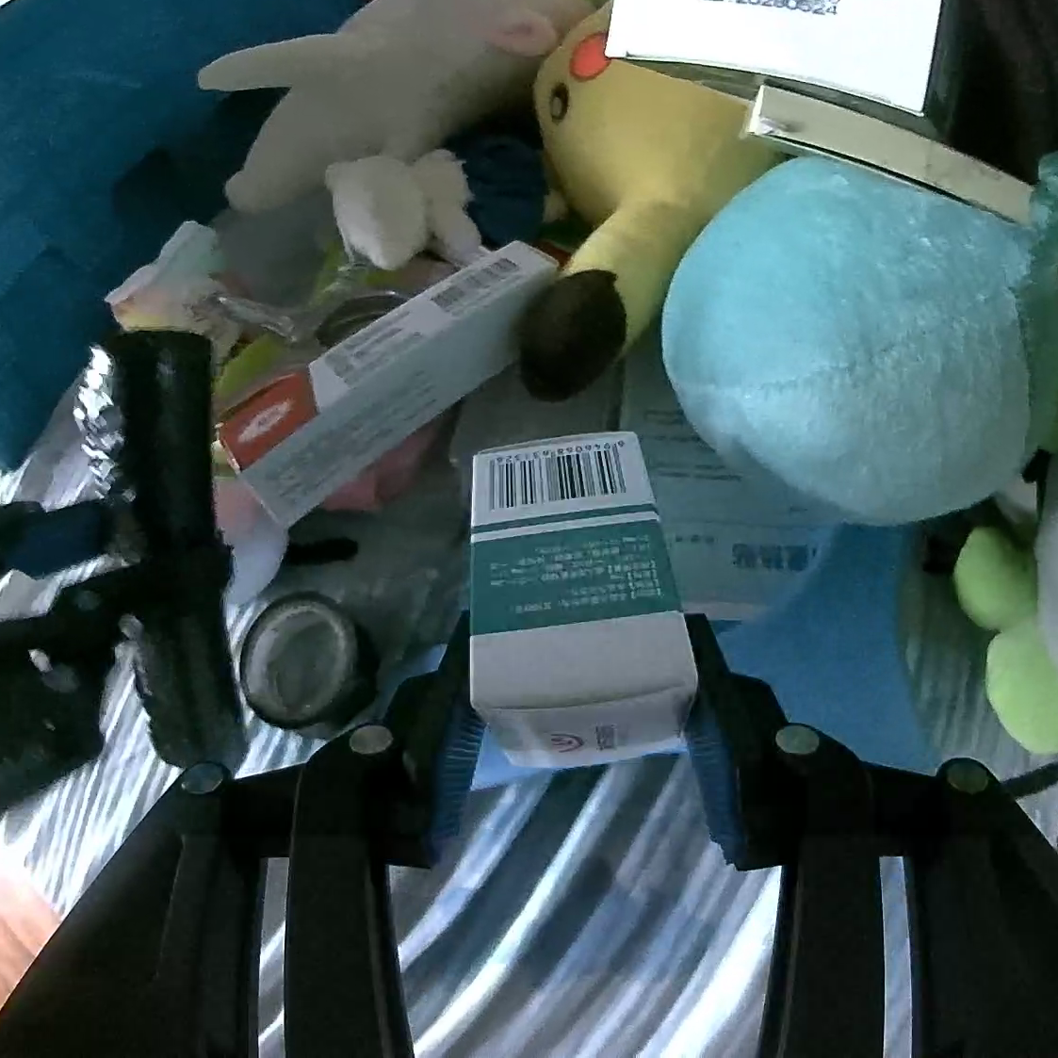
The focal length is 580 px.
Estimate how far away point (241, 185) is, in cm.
27.1
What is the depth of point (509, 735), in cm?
9.3
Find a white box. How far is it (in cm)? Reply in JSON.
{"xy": [583, 668], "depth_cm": 8.8}
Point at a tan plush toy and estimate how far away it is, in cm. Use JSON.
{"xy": [645, 150], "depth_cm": 20.8}
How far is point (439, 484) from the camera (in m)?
0.240
